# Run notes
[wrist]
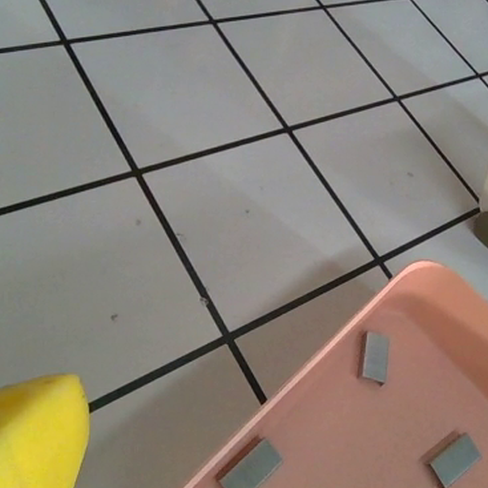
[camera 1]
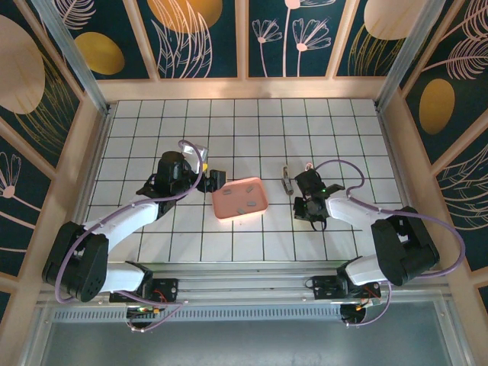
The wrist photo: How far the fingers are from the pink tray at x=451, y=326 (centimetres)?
approx. 19.4 cm
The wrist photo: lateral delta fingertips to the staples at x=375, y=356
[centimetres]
3.5 cm right
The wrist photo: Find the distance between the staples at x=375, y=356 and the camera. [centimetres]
approx. 25.9 cm
